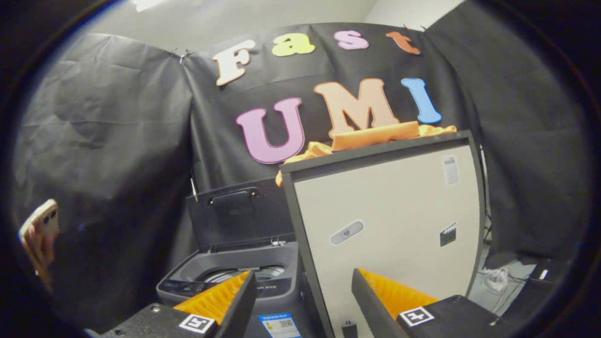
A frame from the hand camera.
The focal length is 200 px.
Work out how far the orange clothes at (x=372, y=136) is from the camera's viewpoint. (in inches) 11.1in
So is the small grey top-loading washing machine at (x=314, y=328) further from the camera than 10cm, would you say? yes
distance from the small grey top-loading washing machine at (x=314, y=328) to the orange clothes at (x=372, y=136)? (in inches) 16.9in
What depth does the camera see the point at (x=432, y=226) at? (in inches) 10.3in
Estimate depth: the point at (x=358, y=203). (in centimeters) 27.2cm
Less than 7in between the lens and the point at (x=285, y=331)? no
